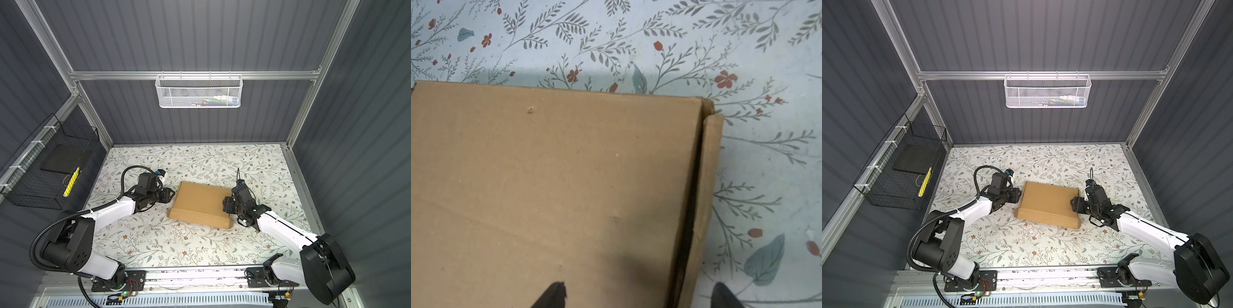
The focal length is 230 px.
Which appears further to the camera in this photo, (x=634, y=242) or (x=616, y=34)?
(x=616, y=34)

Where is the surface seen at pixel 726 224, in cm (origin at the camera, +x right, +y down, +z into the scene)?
(7.4, 4.4, 14.8)

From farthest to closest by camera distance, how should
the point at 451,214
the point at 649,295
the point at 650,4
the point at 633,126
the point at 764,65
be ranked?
the point at 650,4 > the point at 451,214 > the point at 764,65 > the point at 633,126 > the point at 649,295

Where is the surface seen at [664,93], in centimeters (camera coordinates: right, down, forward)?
(3.9, -4.6, 18.7)

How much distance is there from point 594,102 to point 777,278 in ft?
0.491

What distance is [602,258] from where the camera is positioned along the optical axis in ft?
0.406

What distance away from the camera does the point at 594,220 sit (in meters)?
0.130

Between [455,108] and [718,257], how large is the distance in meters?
0.230

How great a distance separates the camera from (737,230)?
145 mm

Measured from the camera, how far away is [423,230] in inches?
7.49

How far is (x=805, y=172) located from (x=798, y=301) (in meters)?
0.071

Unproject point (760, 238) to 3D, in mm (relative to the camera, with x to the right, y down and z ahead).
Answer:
(91, 50, 138)

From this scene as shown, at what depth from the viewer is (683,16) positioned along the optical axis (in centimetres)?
19.4

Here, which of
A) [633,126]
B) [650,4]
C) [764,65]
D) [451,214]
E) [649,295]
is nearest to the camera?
[649,295]

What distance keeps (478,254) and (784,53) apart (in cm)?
24.3

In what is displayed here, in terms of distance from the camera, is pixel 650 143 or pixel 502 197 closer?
pixel 650 143

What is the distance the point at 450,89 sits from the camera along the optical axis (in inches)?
8.45

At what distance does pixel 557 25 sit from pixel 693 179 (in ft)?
0.718

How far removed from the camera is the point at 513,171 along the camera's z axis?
16.4 cm

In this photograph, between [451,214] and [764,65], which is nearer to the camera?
[764,65]

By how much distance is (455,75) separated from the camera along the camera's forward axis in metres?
0.311

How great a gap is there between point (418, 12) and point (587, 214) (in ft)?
1.425

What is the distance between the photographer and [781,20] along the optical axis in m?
0.160
